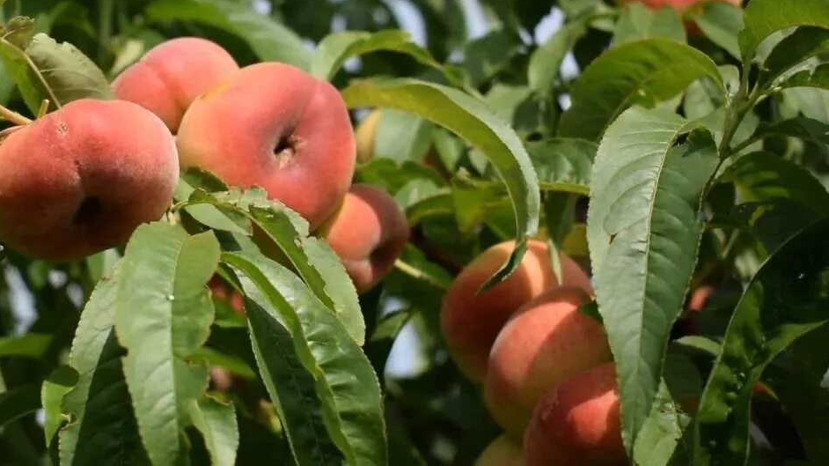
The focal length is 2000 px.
How far is the green leaf at (644,242) from where the picture was taken in cm? No need to be exact. Don't use digits. sixty-six centimetres
Find the distance between the peach with red and yellow skin at (80,178) and the camera. Give it in cm. No need to be exact. Don't use digits. sixty-eight centimetres
Pick the nearer of pixel (235,356) and pixel (302,363). pixel (302,363)
Straight-line distance, pixel (254,135) to the peach with red and yellow skin at (80,178) in cm? No need to be exact. Don't use digits. ten centimetres
Estimate depth: pixel (254,135). Give it in cm. No need to be exact. Don't use digits. seventy-six centimetres
